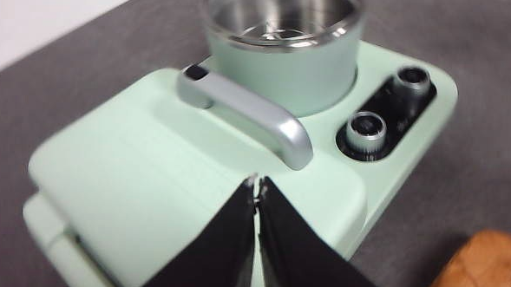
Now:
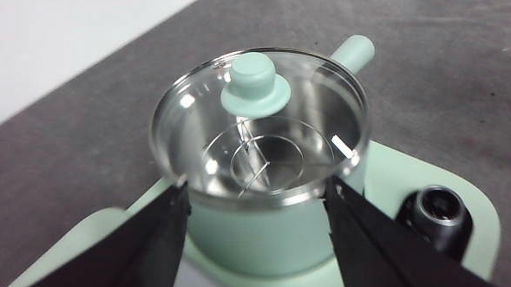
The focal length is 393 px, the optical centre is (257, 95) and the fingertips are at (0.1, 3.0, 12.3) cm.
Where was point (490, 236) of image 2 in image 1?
[448, 99]
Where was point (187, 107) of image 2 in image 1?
[231, 0]
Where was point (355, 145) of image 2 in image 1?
[345, 16]
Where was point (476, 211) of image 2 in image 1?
[440, 84]
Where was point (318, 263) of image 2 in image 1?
[319, 110]
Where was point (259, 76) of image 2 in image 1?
out of view
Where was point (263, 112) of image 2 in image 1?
out of view
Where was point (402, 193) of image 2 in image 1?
[386, 74]
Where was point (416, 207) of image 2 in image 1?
[394, 80]
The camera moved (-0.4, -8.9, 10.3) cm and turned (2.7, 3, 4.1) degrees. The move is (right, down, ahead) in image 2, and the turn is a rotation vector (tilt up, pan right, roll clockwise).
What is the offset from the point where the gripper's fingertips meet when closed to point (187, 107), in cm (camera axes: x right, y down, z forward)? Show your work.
Match in image 1: (231, 0)
Lens distortion: small
With the camera's turn undone = (231, 0) rotated by (-2.7, -3, -4.1) degrees = (205, 22)
Disparity in y = 22 - 107 = -85 px
Pixels from centre = 22 - 95 = -73 px
Depth = (focal length · move down - pixels from centre · move ahead) / disparity = (393 · (-8.9) - (-73) · 10.3) / (-85) = (-3497.7 - (-751.9)) / (-85) = -2745.8 / (-85) = 32.3 cm
Right of the camera = (x - centre x) · depth / focal length = (187 - 257) · 32.3 / 393 = -5.8 cm
Down from the camera = (y - centre y) · depth / focal length = (107 - 95) · 32.3 / 393 = 1.0 cm
Offset = (right, down, depth) - fingertips = (-5.8, 1.0, 32.3) - (0.1, 3.0, 12.3) = (-5.9, -2.0, 20.0) cm
Between the fingers? no
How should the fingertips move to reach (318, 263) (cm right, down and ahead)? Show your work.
Match in image 1: (319, 110)
Lens distortion: small
With the camera's turn undone = (319, 110) rotated by (-2.7, -3, -4.1) degrees = (300, 125)
Disparity in y = 125 - 263 = -138 px
Pixels from centre = 125 - 95 = 30 px
Depth = (focal length · move down - pixels from centre · move ahead) / disparity = (393 · (-8.9) - 30 · 10.3) / (-138) = (-3497.7 - 309) / (-138) = -3806.7 / (-138) = 27.6 cm
Right of the camera = (x - centre x) · depth / focal length = (318 - 257) · 27.6 / 393 = 4.3 cm
Down from the camera = (y - centre y) · depth / focal length = (263 - 95) · 27.6 / 393 = 11.8 cm
Offset = (right, down, depth) - fingertips = (4.3, 11.8, 27.6) - (0.1, 3.0, 12.3) = (4.2, 8.8, 15.3) cm
Between the fingers? no
